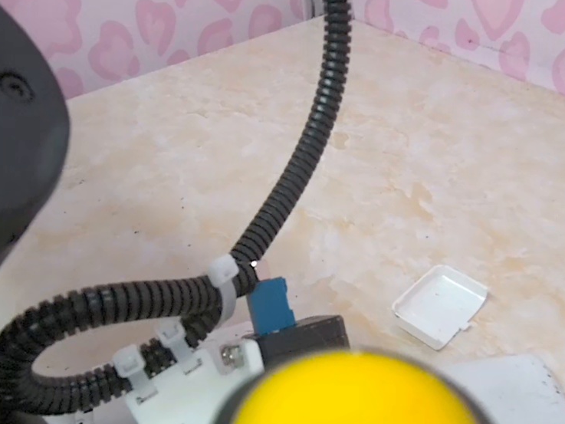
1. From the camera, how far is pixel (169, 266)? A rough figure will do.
37 centimetres.
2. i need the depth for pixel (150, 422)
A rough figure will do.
15 centimetres.
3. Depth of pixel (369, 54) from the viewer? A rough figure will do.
65 centimetres.
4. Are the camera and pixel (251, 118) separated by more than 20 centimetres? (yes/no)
Yes.
